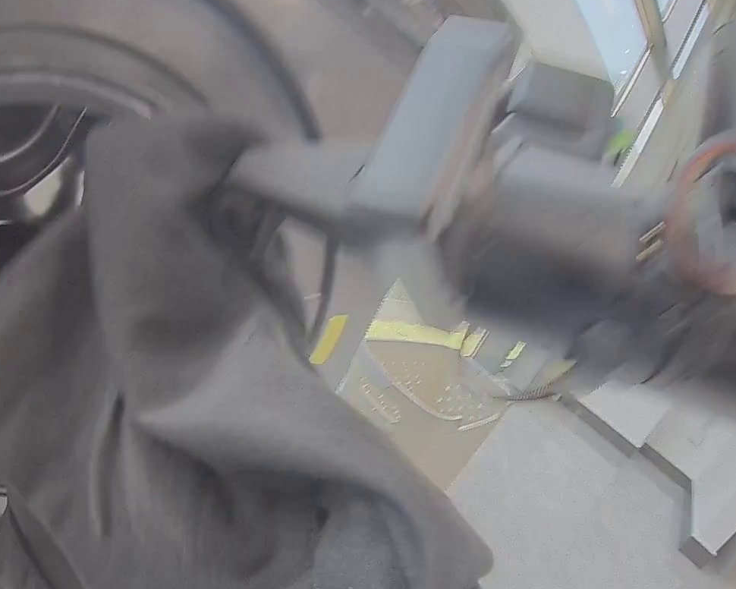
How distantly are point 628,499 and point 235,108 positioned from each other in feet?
6.547

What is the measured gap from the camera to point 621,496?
141.2 centimetres

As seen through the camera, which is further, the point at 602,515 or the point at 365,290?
the point at 602,515

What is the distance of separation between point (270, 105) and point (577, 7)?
1578 mm

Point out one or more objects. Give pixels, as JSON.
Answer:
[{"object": "cloth", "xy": [133, 420]}]

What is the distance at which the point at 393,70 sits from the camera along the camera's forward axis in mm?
275

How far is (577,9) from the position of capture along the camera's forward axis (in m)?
1.183

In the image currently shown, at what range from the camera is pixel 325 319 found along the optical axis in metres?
0.371

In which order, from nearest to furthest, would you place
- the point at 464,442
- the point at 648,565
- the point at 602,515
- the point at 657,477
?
1. the point at 464,442
2. the point at 648,565
3. the point at 602,515
4. the point at 657,477

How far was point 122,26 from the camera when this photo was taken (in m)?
0.175

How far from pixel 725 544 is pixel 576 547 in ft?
2.833

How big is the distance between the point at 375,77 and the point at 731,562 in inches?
82.15

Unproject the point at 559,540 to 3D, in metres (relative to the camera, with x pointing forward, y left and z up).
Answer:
(0.968, -0.573, -0.743)

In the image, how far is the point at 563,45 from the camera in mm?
1251

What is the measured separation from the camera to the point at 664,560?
104.0cm

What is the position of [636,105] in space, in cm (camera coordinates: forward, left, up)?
(165.2, -133.6, 100.2)

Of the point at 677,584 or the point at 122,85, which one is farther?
the point at 677,584

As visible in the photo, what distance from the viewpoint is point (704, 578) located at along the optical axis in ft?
3.261
